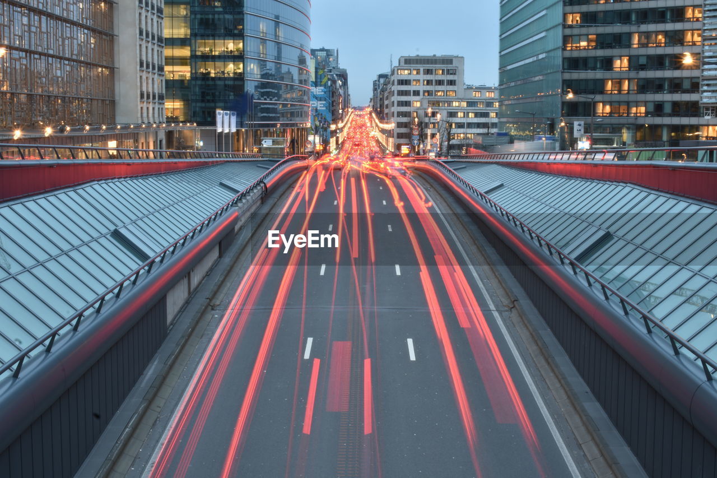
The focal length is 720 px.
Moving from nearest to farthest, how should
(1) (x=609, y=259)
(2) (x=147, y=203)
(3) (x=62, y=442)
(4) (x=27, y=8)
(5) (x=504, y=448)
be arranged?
(3) (x=62, y=442)
(5) (x=504, y=448)
(1) (x=609, y=259)
(2) (x=147, y=203)
(4) (x=27, y=8)

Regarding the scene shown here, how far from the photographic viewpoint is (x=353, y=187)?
5862 centimetres

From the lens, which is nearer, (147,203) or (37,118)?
(147,203)

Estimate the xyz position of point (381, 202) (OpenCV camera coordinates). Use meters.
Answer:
(1.59, -2.49, 49.44)

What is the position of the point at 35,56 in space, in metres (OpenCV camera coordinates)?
(-27.12, -15.34, 60.78)

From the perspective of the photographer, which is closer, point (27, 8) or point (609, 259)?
point (609, 259)

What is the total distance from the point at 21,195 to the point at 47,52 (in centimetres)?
4931

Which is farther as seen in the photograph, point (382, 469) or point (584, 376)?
point (584, 376)

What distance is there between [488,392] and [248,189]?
25.1 meters

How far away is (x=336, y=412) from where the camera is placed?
57.1 feet

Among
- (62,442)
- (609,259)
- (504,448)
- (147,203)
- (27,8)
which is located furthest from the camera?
(27,8)

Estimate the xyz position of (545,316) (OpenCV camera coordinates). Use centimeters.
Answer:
(598, 248, 2309)

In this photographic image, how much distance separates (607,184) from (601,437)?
13.8m

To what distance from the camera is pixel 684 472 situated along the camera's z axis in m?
12.2

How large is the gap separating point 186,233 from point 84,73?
53.4 m

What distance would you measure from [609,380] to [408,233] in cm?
2246

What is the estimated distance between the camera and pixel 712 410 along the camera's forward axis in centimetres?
1086

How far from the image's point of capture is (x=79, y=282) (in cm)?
1694

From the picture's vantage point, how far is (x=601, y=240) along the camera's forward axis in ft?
72.0

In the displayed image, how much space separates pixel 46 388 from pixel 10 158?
11.8 m

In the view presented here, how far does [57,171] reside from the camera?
71.7ft

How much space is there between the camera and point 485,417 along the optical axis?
17266 millimetres

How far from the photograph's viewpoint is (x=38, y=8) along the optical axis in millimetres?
59812
